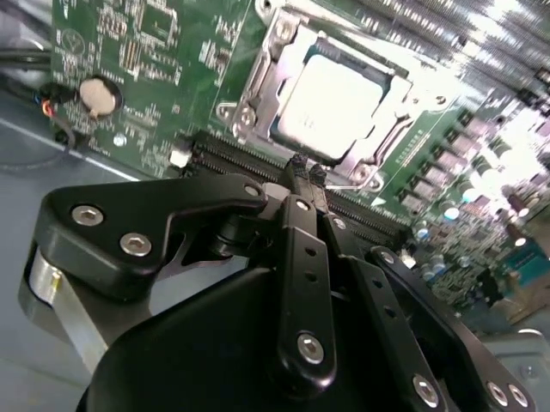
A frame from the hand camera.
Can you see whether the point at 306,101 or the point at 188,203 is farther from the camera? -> The point at 306,101
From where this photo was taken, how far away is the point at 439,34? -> About 6 in
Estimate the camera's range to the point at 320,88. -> About 6 in
